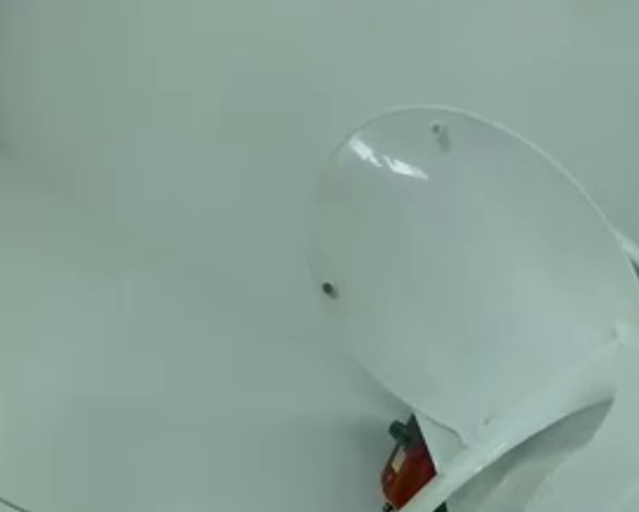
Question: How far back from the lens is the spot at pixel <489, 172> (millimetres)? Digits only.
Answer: 358

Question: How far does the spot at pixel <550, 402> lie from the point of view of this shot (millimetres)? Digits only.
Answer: 324

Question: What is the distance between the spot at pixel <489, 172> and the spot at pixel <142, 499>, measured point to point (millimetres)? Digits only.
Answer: 855

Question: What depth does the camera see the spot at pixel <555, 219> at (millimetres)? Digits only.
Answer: 321

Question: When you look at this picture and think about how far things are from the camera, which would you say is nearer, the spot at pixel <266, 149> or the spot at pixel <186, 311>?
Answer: spot at pixel <266, 149>

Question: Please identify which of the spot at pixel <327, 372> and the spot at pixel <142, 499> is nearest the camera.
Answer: spot at pixel <142, 499>

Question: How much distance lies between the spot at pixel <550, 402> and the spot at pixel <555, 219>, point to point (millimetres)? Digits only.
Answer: 212

